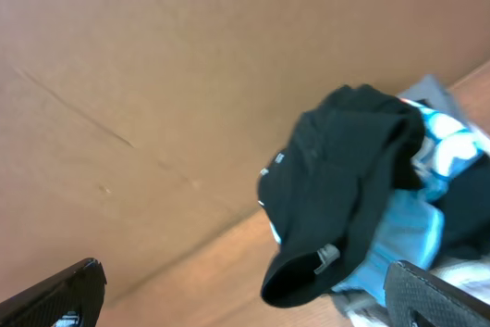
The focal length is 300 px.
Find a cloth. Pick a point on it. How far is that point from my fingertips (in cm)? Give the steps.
Where the fingertips would meet: pixel (243, 275), depth ~ 9.5 cm
Cloth: pixel (330, 179), depth ~ 27.4 cm
Ahead = object depth - fingertip depth = 27.4 - 9.5 = 17.9 cm
Right of the fingertips ~ 7.9 cm
Down from the fingertips ~ -2.2 cm
Total distance = sqrt(ahead**2 + right**2 + down**2) = sqrt(17.9**2 + 7.9**2 + (-2.2)**2) = 19.7 cm
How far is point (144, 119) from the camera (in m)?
0.44
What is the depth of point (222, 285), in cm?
57.0
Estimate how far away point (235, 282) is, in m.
0.56
